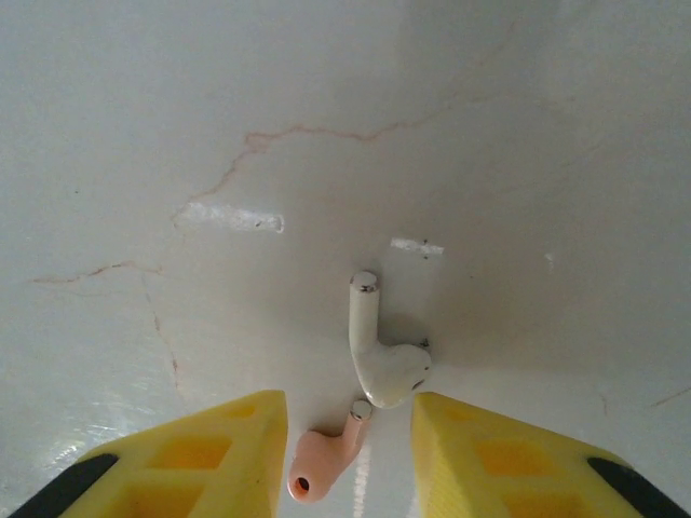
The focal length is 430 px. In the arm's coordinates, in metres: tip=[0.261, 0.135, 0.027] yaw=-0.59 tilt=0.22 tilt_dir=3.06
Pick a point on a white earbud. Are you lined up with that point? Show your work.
White earbud: at (392, 371)
Going straight down, the gripper lands at: (356, 382)
Gap right in the picture: about 0.009 m
Gap up in the picture: about 0.005 m
Picture right, in the arm's axes = (cos(yaw), sin(yaw)) = (cos(-0.59), sin(-0.59)) = (0.831, -0.556)
Picture up, in the arm's axes = (-sin(yaw), cos(yaw)) = (0.556, 0.831)
Move = gap right * picture right + gap up * picture up = 0.009 * (0.831, -0.556) + 0.005 * (0.556, 0.831) = (0.010, -0.001) m
Goal = tip + move = (0.261, 0.135) + (0.010, -0.001) = (0.271, 0.134) m
Distance to move = sqrt(0.010^2 + (-0.001)^2) = 0.010 m
Lined up (within 0.02 m)? 0.010 < 0.02, so yes
